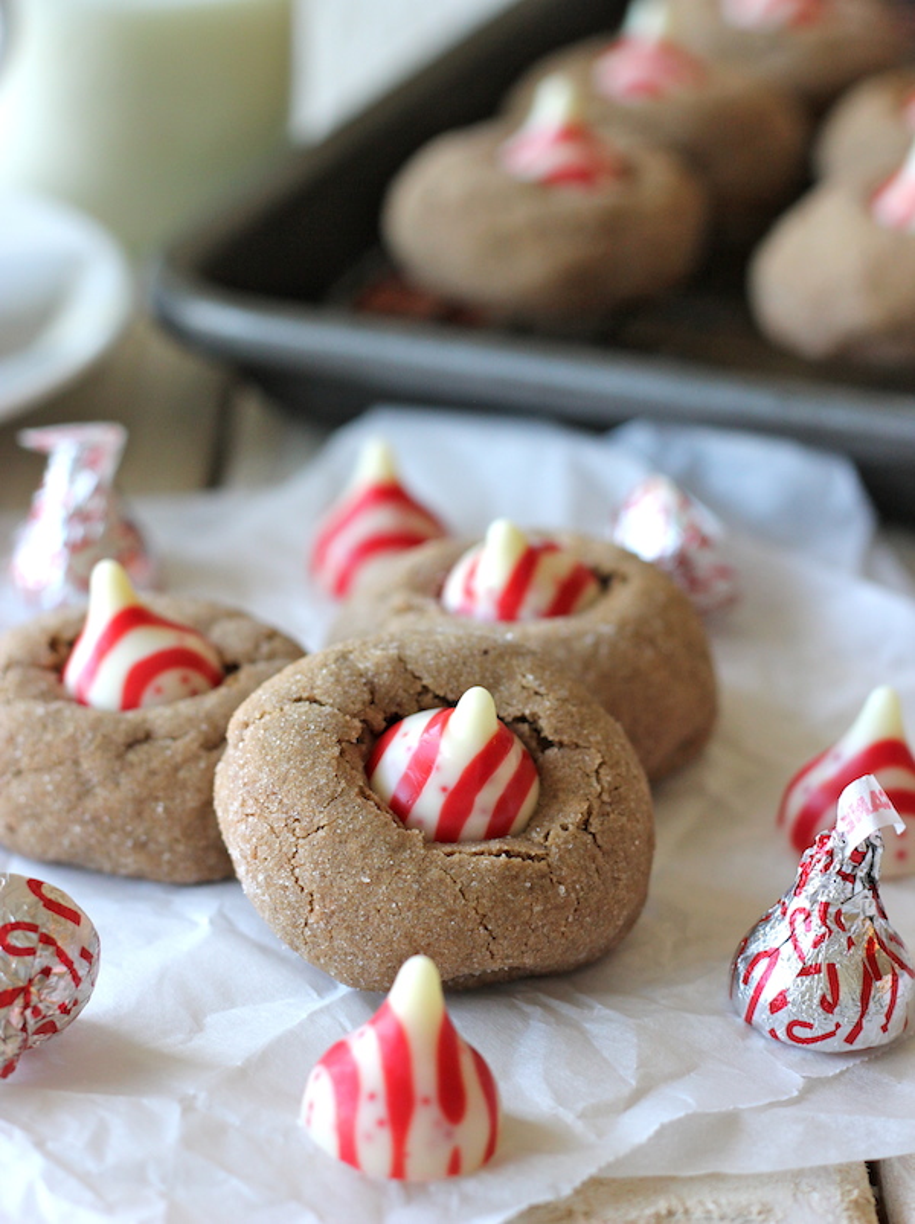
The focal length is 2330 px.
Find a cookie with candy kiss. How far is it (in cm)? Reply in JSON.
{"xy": [543, 215], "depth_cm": 44.0}
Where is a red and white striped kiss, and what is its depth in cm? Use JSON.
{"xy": [404, 1090], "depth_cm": 25.9}
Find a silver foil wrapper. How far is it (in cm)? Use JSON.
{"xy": [77, 515], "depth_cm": 37.2}
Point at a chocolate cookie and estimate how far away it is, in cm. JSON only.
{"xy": [392, 865], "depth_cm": 27.9}
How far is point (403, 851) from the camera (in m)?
0.280
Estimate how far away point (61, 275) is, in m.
0.462
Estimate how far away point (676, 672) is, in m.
0.332
